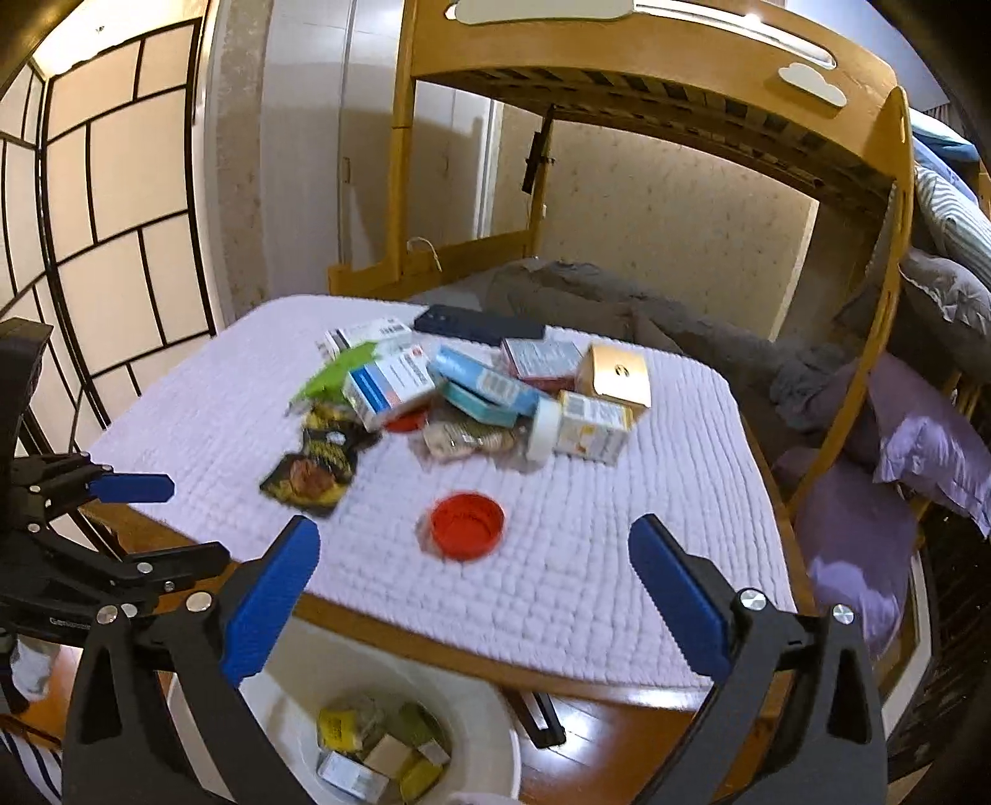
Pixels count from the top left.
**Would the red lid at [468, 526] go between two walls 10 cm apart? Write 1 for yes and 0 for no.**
1

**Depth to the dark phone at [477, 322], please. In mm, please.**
469

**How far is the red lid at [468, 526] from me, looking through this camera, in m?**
0.249

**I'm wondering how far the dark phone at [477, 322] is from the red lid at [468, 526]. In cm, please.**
29.2

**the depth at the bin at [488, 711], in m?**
0.225

